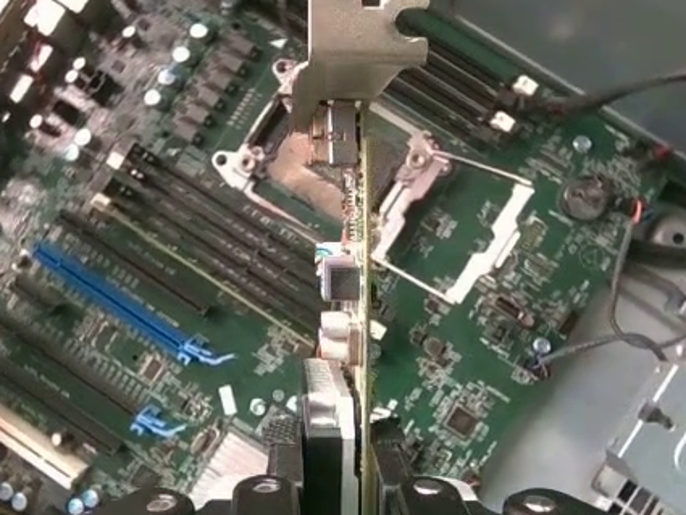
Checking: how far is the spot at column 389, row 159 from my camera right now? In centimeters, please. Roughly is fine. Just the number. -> 32
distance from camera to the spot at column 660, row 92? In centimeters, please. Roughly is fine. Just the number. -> 28
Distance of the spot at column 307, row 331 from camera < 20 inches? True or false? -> true
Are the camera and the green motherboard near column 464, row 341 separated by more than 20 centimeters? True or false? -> true
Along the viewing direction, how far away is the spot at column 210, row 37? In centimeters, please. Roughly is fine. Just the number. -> 32
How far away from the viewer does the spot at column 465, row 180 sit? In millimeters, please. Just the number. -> 319
